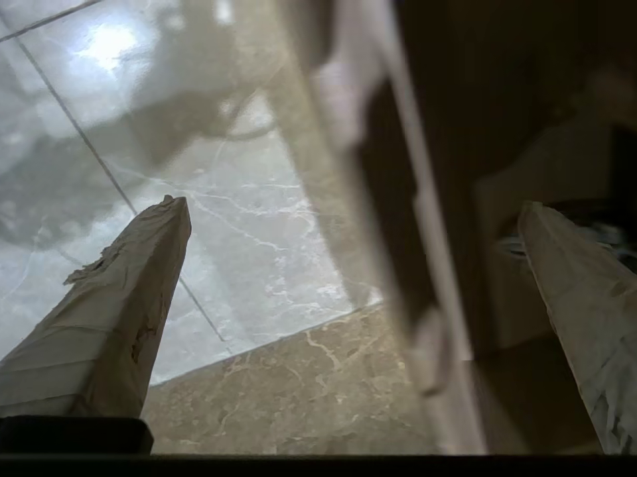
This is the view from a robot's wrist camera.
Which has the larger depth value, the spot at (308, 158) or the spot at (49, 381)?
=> the spot at (308, 158)
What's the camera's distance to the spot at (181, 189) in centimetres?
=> 61.5 cm
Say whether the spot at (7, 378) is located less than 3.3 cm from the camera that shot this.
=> no
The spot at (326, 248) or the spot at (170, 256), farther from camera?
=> the spot at (326, 248)
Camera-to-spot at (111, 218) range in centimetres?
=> 62.1 cm
